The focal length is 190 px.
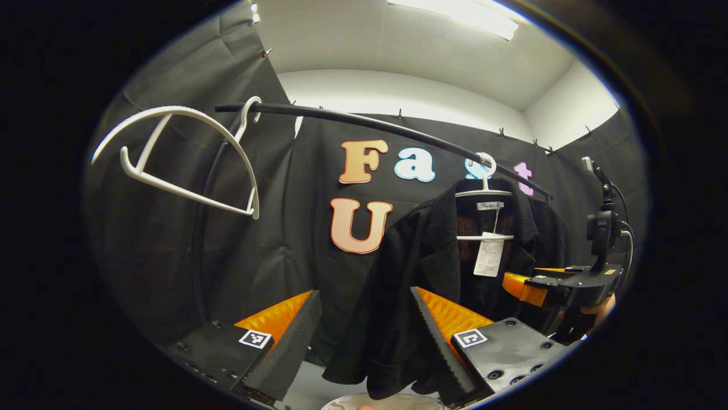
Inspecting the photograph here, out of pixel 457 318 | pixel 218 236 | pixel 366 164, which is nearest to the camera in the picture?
pixel 457 318

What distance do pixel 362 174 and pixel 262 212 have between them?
58.7 cm

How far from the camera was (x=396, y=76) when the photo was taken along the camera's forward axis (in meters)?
1.588

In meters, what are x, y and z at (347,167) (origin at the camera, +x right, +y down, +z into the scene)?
(-0.095, -0.248, 1.060)

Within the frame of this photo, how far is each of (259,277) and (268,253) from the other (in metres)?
0.155

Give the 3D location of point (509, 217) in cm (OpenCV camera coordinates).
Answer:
(27.3, 2.5, 27.5)

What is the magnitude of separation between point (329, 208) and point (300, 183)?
0.251m

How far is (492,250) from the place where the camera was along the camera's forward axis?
0.905ft

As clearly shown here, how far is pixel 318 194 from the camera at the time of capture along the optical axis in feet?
3.540

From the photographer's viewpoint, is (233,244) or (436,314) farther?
(233,244)

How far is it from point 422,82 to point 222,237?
2.262 meters

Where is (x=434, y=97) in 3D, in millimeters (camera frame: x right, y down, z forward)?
(699, -1224, 1507)

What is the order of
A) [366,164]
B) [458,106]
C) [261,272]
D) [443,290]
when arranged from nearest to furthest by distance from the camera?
[443,290] → [261,272] → [366,164] → [458,106]

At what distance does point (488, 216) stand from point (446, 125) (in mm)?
1071

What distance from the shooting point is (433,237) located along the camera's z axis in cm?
31.2

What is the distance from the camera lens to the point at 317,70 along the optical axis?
1607mm

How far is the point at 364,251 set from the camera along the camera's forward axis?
3.151ft

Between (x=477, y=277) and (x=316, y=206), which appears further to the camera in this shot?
(x=316, y=206)

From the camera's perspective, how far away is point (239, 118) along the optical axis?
0.612ft

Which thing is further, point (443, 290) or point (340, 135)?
point (340, 135)

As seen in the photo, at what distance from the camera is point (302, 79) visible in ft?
5.229

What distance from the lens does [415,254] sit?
12.79 inches

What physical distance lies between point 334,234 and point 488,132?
1297 millimetres
